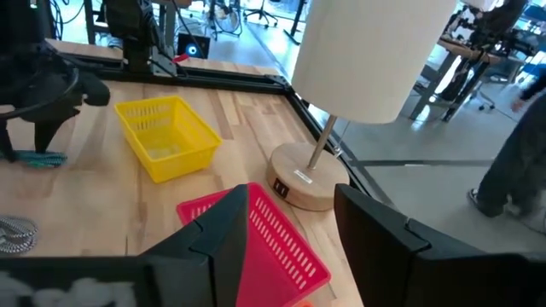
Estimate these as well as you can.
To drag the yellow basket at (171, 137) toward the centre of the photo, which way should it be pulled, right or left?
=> right
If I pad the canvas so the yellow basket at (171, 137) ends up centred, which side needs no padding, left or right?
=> right
